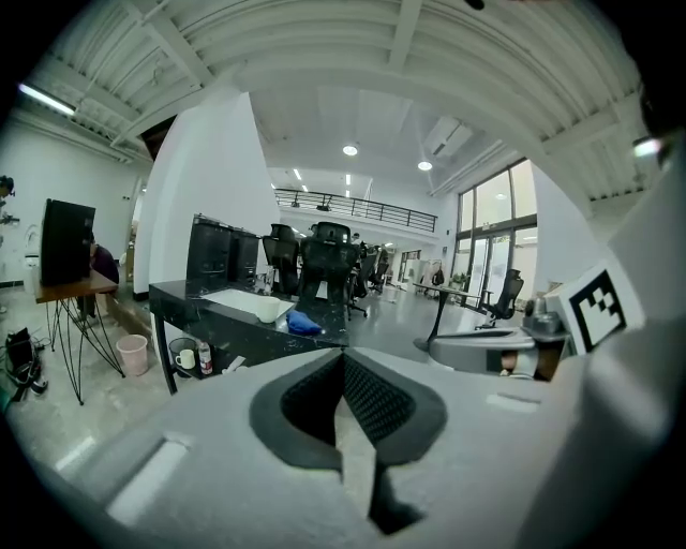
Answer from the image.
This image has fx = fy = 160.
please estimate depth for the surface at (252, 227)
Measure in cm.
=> Roughly 292.8cm.
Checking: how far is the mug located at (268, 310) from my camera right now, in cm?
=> 53.0cm, roughly.
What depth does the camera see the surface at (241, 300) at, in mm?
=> The camera is 719mm from the surface at (241, 300).
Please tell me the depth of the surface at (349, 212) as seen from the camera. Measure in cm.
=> Estimated at 654.6cm.
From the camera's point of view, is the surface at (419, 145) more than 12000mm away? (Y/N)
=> N
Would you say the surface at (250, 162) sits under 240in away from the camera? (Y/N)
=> Y
